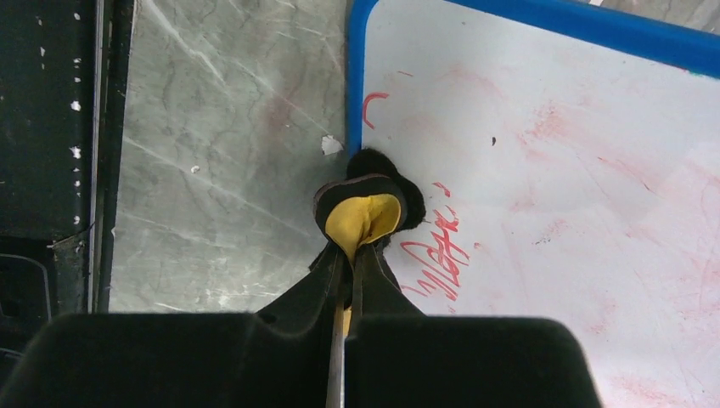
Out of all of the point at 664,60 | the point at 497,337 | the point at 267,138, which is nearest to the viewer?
the point at 497,337

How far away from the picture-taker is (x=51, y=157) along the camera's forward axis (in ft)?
0.425

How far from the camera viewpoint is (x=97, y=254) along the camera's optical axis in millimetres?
172

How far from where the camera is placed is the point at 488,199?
0.126m

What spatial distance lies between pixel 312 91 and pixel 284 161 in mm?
34

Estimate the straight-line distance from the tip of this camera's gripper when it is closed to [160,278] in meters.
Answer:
0.115

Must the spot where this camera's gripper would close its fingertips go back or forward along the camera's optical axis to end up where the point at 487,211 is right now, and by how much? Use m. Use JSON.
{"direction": "back", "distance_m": 0.020}

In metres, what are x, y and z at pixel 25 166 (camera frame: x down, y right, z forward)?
(-0.013, -0.122, 0.130)

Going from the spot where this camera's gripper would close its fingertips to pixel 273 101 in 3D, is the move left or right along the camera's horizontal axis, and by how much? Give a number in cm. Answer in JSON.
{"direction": "left", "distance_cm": 2.7}

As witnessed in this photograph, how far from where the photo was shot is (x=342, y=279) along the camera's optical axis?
10.2cm

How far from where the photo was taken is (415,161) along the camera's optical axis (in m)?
0.134

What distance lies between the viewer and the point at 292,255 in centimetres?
20.1

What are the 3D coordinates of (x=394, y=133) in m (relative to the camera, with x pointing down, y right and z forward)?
(-0.025, 0.010, 0.133)

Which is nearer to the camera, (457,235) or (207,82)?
(207,82)

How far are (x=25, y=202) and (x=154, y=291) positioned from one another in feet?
0.261

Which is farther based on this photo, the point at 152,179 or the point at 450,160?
the point at 152,179

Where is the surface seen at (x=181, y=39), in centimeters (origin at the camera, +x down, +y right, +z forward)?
(-4.9, -5.6, 11.1)

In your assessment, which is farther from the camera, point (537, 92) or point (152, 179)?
point (152, 179)

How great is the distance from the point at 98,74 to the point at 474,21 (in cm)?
11.4

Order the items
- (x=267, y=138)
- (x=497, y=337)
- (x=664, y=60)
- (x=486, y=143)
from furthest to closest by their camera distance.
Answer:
(x=267, y=138) → (x=486, y=143) → (x=664, y=60) → (x=497, y=337)

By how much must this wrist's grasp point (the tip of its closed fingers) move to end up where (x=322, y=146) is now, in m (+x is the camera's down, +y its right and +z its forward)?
(-0.041, -0.012, 0.002)

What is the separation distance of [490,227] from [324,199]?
0.060 meters

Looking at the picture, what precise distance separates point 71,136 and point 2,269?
80 millimetres

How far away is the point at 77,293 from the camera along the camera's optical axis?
0.189m

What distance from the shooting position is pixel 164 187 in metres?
0.151

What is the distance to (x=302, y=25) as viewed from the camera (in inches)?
4.50

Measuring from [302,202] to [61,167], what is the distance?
3.61 inches
